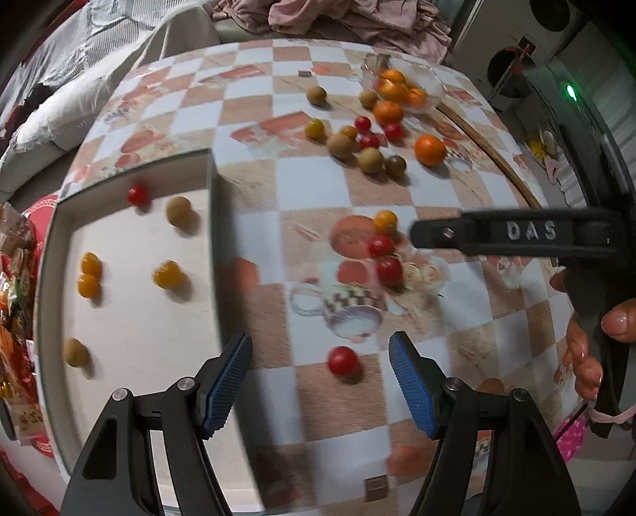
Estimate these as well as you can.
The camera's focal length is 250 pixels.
Prompt: Need depth of the spot at [327, 232] from the camera.
Response: 205 millimetres

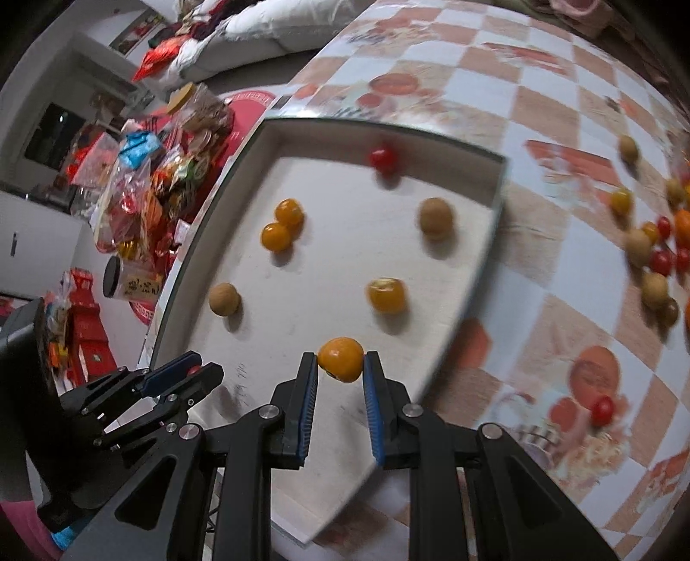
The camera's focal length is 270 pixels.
Prompt: Need depth of the spot at [205, 270] from the camera.
Response: 226 millimetres

